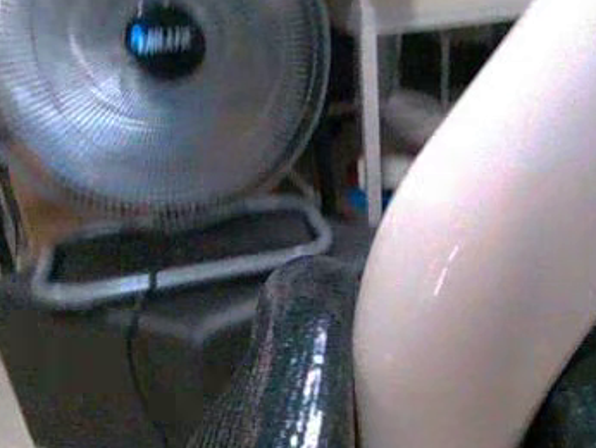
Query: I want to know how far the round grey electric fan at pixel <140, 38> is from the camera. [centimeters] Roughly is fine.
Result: roughly 83 cm
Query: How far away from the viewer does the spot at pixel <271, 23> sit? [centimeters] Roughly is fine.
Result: roughly 90 cm
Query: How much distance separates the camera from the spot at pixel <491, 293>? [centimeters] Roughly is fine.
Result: roughly 6 cm
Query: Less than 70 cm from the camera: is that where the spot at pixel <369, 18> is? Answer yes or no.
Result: no
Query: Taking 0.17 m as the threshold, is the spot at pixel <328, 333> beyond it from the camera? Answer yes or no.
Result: no
